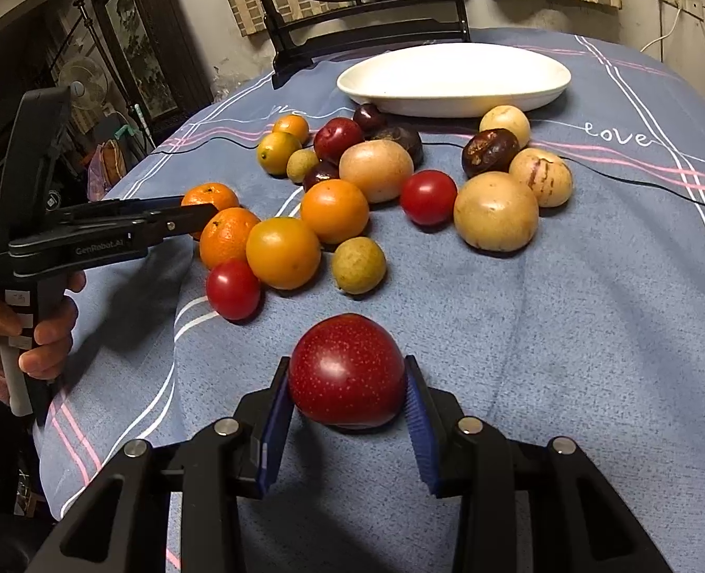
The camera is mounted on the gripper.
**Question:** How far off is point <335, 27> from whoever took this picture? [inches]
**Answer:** About 37.9 in.

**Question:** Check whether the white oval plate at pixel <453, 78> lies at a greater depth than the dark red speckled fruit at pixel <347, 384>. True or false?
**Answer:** True.

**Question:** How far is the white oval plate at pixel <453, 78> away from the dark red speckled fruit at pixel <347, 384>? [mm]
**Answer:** About 372 mm.

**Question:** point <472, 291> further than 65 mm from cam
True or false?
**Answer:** True.

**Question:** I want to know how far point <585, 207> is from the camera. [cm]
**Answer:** About 15.0 cm.

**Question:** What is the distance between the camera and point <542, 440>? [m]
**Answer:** About 0.090 m.

